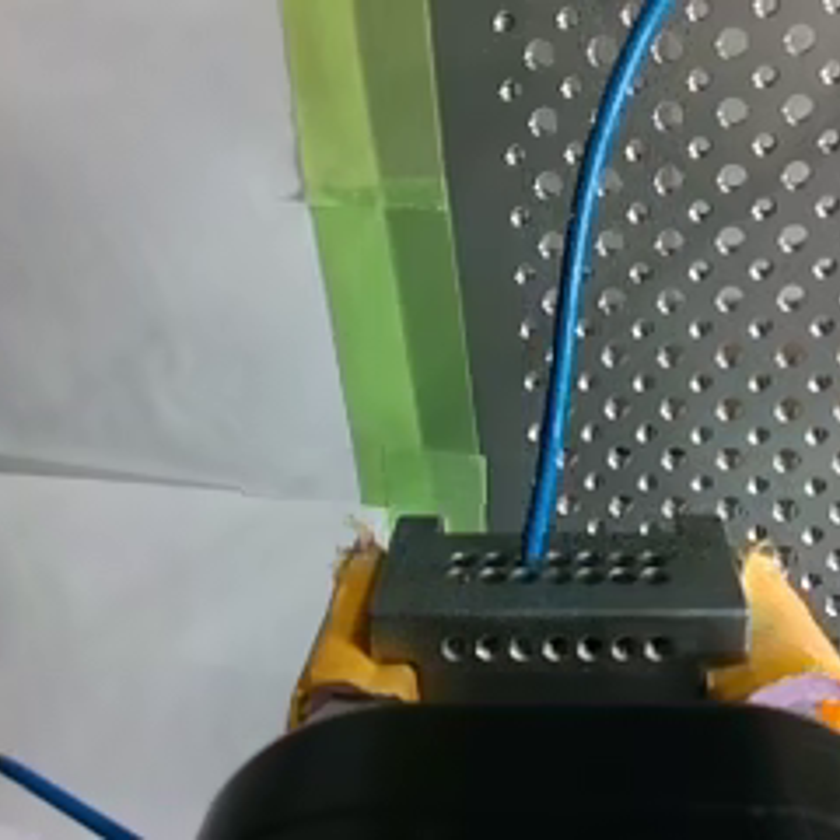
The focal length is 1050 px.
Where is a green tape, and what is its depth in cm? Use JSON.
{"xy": [358, 40], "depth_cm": 34.2}
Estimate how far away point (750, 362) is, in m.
0.36
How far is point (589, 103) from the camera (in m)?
0.34
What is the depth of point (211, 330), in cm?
39.9
